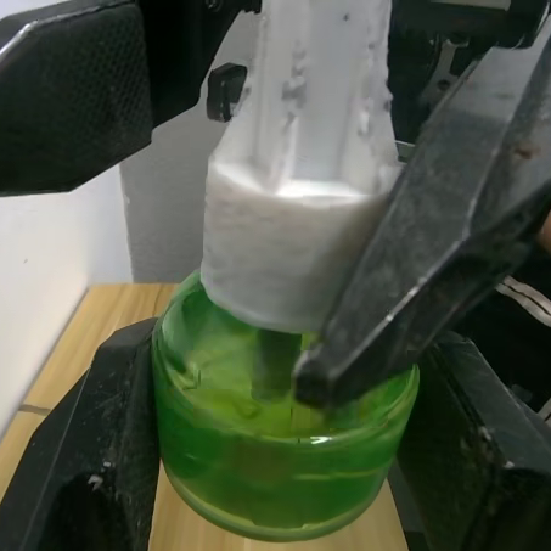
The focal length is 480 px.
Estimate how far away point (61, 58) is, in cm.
6.0
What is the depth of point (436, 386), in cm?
7.0
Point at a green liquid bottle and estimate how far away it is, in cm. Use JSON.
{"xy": [281, 450], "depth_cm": 6.3}
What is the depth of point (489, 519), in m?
0.059
